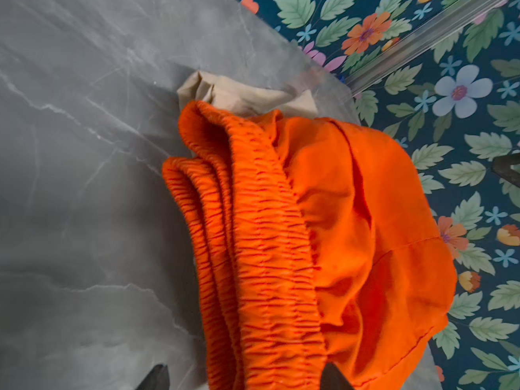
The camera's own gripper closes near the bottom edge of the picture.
Q1. Relative to the gripper, how far over to the left or right is the gathered orange waistband?
A1. 1.9 in right.

Q2. Robot, how far forward along the gripper's axis is the gathered orange waistband from your fingertips?
A2. Roughly 2.5 in.

